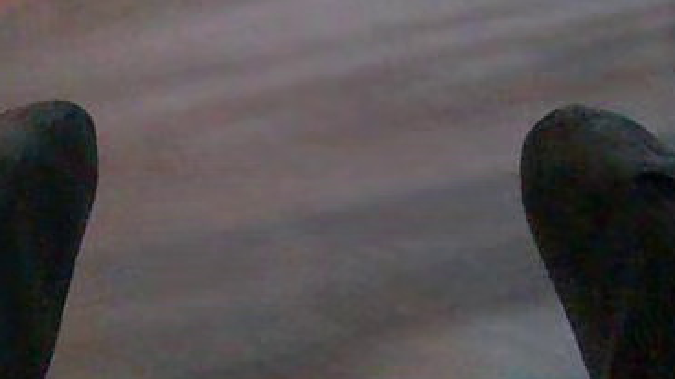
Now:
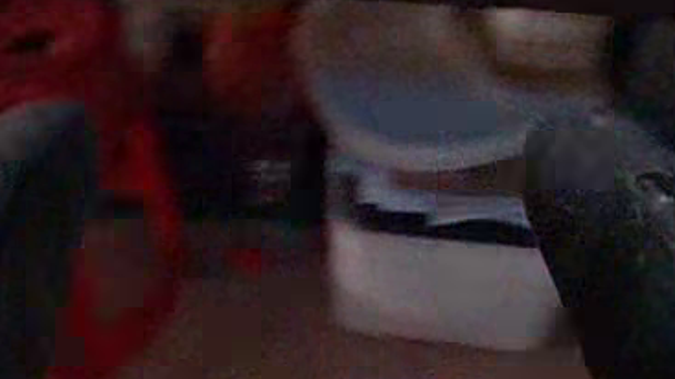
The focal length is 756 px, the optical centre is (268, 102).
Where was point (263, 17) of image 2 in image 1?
hidden
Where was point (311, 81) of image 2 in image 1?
hidden
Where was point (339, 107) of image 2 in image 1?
hidden
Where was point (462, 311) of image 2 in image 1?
out of view
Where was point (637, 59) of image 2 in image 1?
out of view
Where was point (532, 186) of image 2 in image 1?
on the gripper
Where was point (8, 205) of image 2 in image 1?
on the gripper
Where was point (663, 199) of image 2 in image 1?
on the gripper
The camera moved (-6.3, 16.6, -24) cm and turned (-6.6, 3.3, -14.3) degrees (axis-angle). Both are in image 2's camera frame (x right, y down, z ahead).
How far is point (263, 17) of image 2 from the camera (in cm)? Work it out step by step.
Same point in image 1: hidden, so can't triangulate
Estimated depth ≈ 103.4 cm
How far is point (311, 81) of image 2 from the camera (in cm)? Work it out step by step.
Same point in image 1: hidden, so can't triangulate
Estimated depth ≈ 96.8 cm
